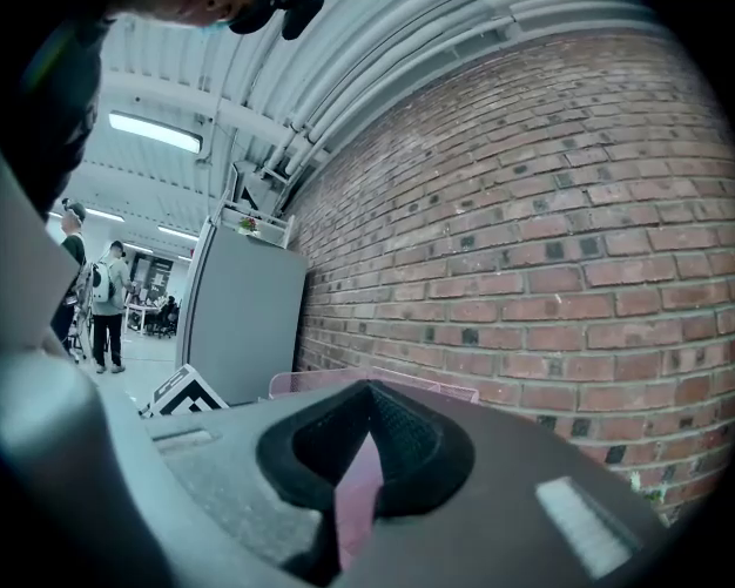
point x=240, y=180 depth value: 1609 mm
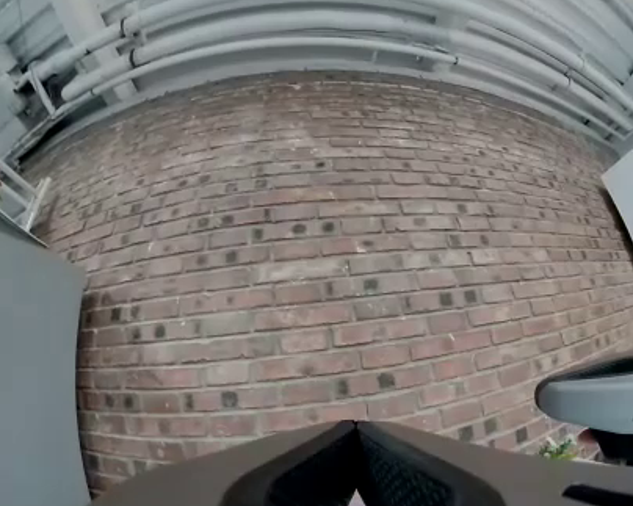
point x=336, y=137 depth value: 841 mm
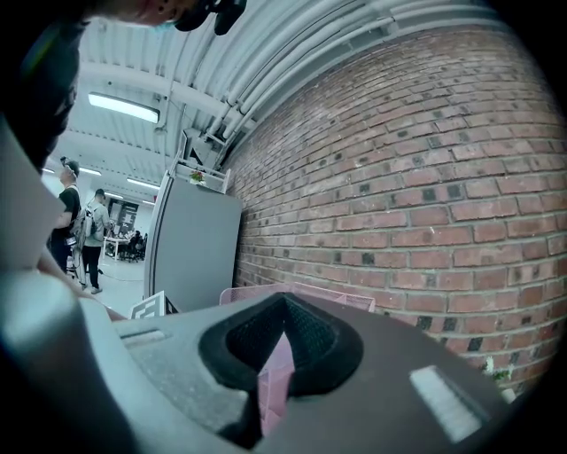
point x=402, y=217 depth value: 315 mm
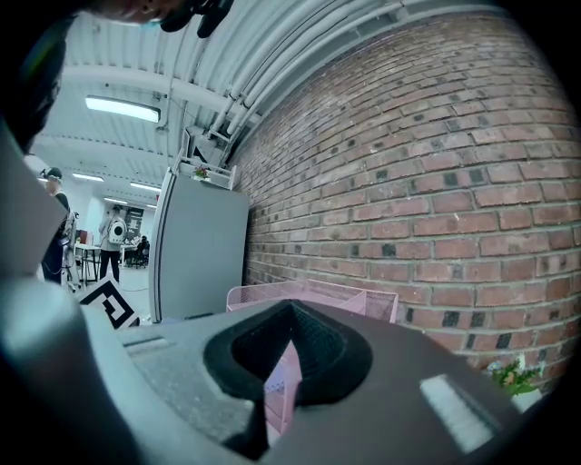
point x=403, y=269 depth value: 300 mm
